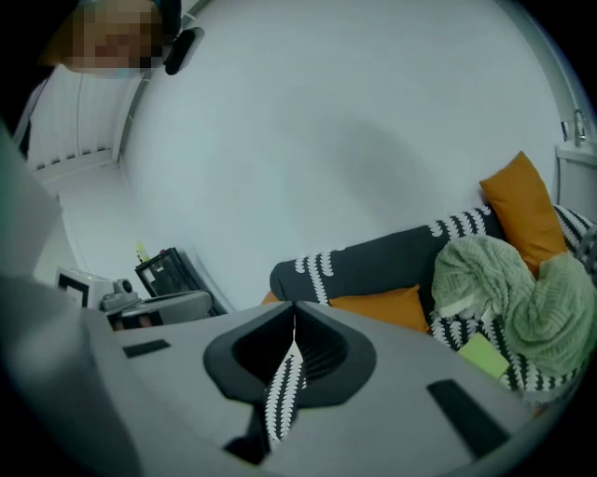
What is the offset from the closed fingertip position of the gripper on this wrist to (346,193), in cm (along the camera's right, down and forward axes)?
(20.2, -20.7, 41.3)

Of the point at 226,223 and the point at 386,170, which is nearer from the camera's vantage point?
the point at 386,170

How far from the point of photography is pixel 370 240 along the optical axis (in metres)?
0.55

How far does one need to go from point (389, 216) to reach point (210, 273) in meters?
1.31

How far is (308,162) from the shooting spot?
0.52 metres

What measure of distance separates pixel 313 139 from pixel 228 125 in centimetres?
44.3

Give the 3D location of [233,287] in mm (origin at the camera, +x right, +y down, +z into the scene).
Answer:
(-496, 433, 1019)

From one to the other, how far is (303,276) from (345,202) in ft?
1.24

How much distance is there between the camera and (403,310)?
1.236ft

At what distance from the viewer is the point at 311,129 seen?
0.47 meters

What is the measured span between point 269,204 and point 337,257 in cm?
39.2

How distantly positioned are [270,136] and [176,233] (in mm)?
1186

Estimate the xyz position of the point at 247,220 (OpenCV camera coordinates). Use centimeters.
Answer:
(-26.1, -6.6, 73.0)

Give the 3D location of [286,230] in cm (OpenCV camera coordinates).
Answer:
(-4.6, -1.0, 67.4)

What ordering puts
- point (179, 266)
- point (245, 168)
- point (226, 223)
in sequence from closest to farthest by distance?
point (245, 168)
point (226, 223)
point (179, 266)

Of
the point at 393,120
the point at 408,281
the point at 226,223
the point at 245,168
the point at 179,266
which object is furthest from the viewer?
the point at 179,266

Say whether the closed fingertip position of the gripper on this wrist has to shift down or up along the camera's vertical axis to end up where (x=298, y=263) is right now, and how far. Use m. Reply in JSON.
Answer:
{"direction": "down", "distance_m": 0.095}

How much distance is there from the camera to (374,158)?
1.431 ft

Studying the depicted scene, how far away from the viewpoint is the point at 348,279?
0.56 m

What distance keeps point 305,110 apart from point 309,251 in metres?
0.60

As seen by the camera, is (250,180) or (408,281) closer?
(408,281)

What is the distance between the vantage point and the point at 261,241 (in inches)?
29.68

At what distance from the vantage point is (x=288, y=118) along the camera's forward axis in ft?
1.55

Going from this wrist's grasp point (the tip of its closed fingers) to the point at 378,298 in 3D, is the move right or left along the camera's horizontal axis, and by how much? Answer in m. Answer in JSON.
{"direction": "right", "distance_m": 0.314}

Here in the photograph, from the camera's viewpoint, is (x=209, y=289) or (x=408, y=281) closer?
(x=408, y=281)

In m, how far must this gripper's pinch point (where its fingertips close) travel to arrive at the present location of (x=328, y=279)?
0.53

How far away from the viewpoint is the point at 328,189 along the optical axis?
53.7cm
